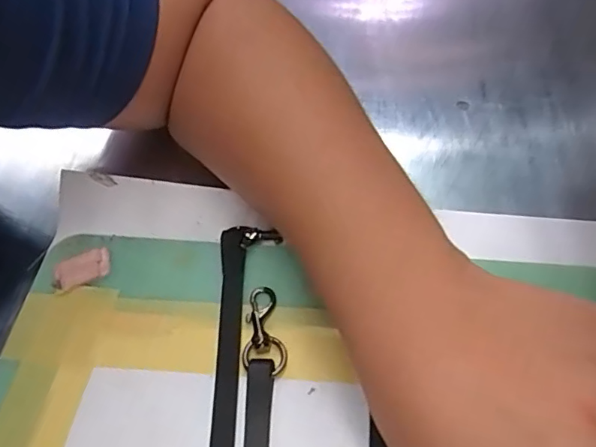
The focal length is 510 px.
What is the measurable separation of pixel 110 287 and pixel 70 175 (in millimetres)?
83

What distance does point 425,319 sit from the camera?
19.8 cm

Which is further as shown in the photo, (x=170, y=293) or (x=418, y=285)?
(x=170, y=293)

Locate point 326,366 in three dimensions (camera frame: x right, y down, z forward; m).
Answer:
(0.015, 0.075, 0.268)

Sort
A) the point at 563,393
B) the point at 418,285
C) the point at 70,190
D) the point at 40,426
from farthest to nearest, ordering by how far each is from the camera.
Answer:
the point at 70,190
the point at 40,426
the point at 418,285
the point at 563,393

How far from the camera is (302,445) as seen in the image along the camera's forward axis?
0.817 feet

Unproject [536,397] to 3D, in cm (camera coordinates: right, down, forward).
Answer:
(8.4, 6.2, 18.0)

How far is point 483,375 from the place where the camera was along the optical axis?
18.5 cm

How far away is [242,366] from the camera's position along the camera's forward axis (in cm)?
26.5

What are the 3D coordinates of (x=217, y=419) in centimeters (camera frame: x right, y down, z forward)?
(-4.0, 9.8, 25.5)

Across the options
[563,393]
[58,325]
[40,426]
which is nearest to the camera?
[563,393]

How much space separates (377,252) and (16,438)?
7.86 inches

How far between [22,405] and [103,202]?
0.130m

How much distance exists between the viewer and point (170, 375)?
27.2 centimetres

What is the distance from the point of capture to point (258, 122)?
27.4 cm

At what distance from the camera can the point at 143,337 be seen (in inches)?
11.17

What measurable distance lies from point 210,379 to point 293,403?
46 millimetres

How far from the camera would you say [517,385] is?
7.19 inches

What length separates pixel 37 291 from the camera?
301 mm

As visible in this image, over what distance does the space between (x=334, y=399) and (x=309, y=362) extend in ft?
0.073

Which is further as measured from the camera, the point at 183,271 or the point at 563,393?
the point at 183,271

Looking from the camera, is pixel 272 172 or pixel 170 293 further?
pixel 170 293

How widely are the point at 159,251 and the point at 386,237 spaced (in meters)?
0.153
